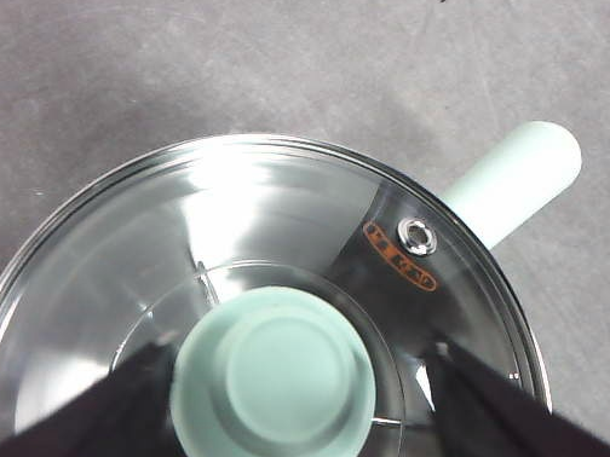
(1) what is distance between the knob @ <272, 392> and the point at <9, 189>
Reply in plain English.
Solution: That's roughly 258 mm.
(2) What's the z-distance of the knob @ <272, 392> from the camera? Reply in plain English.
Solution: Around 110 mm.
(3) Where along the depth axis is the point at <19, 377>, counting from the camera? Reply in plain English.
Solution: 157 mm or so.
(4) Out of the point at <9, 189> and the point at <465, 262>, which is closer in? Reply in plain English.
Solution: the point at <465, 262>
